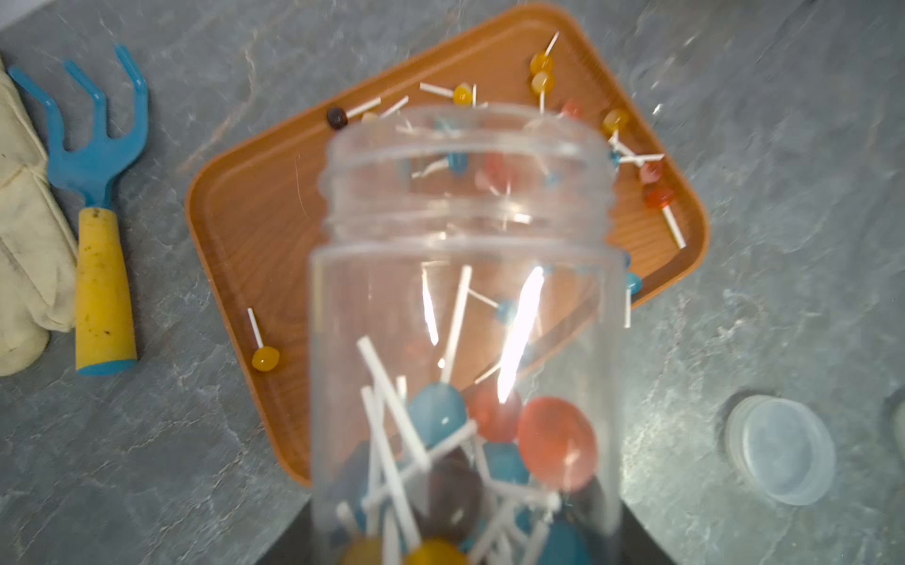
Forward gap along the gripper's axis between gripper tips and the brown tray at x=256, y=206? 158 mm.
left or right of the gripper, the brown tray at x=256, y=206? Left.
